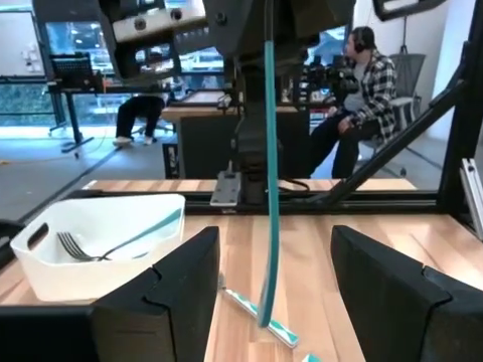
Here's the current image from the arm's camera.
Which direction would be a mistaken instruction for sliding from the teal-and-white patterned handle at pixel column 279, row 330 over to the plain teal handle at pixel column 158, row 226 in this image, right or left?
right
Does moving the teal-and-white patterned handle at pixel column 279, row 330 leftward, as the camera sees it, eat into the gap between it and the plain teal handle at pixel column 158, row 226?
yes
